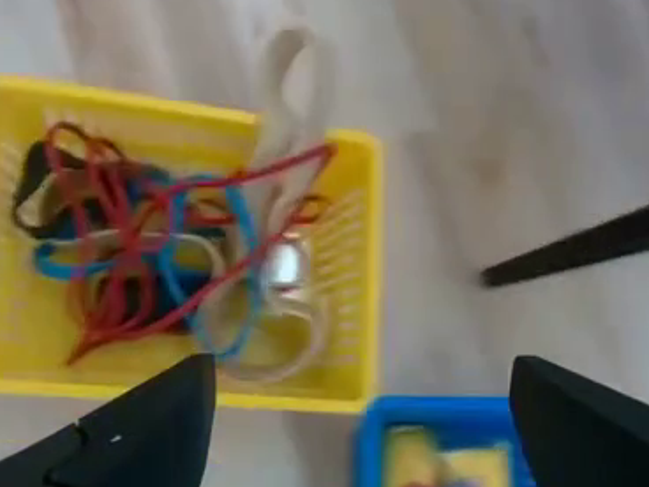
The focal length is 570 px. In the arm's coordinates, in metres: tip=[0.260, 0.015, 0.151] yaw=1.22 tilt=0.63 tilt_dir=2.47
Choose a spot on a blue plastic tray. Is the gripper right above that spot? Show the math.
Blue plastic tray: at (469, 420)
Going straight down, the gripper lands at: (272, 394)
Gap right in the picture ~ 0.089 m
Gap up in the picture ~ -0.009 m
Picture right, in the arm's axes = (cos(yaw), sin(yaw)) = (cos(1.22), sin(1.22)) = (0.344, 0.939)
Picture up, in the arm's axes = (-sin(yaw), cos(yaw)) = (-0.939, 0.344)
Move = gap right * picture right + gap up * picture up = 0.089 * (0.344, 0.939) + (-0.009) * (-0.939, 0.344) = (0.039, 0.080) m
Target = tip + move = (0.260, 0.015) + (0.039, 0.080) = (0.299, 0.095) m
Length of the move = sqrt(0.039**2 + 0.080**2) = 0.089 m
Lined up (within 0.02 m)? 0.089 >= 0.02, so no
